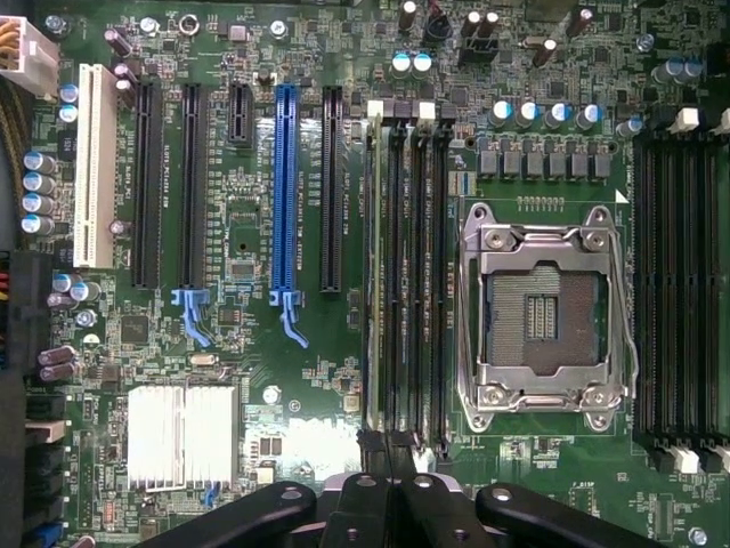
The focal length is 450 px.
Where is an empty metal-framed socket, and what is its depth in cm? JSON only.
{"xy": [546, 312], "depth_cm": 20.4}
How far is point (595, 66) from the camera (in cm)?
21.0
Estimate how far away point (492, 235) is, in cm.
20.1
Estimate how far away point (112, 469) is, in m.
0.20
